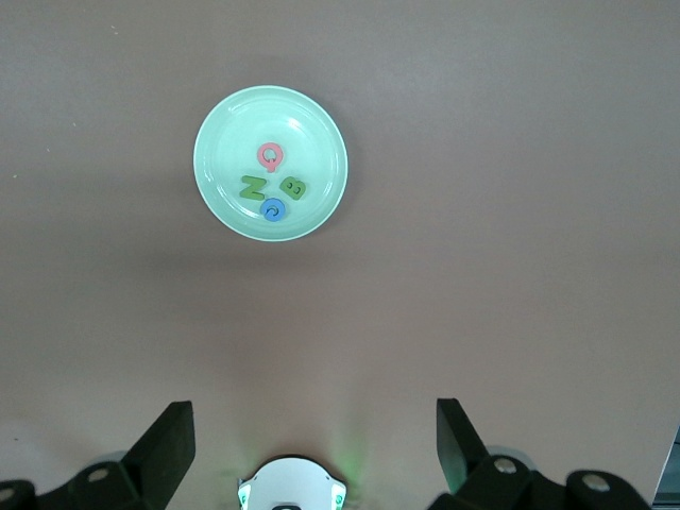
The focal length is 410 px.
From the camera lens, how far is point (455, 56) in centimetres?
51.6

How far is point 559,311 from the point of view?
2.077ft

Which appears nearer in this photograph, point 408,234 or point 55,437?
point 408,234

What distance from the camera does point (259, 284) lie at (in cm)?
60.6

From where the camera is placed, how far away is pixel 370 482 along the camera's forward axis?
732mm

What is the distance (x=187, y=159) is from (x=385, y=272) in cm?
31.5

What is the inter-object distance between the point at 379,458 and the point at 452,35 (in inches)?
26.19

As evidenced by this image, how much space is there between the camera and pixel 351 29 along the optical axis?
503 mm

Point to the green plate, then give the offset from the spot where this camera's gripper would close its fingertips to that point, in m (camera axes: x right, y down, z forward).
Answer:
(319, 139), offset (-0.019, -0.213, 0.374)

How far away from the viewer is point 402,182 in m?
0.56

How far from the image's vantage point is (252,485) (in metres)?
0.70

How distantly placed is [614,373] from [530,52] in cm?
52.2

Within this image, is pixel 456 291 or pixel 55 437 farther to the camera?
pixel 55 437

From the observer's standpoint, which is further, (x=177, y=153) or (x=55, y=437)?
(x=55, y=437)

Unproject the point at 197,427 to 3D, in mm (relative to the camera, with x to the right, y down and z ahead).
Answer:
(-243, 286, 683)

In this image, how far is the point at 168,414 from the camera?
135mm

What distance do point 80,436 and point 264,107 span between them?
0.62m

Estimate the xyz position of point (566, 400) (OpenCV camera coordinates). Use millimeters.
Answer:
(378, 242, 687)
